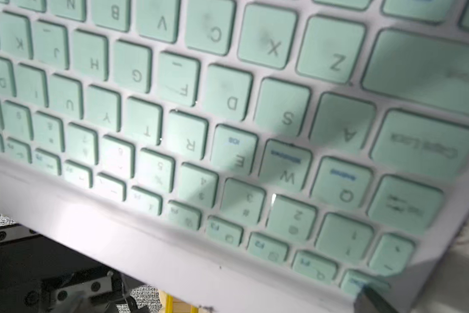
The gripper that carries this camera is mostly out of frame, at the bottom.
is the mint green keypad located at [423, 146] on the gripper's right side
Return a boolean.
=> true
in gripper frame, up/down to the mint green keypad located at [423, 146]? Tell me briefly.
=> Approximately 5.6 centimetres up.
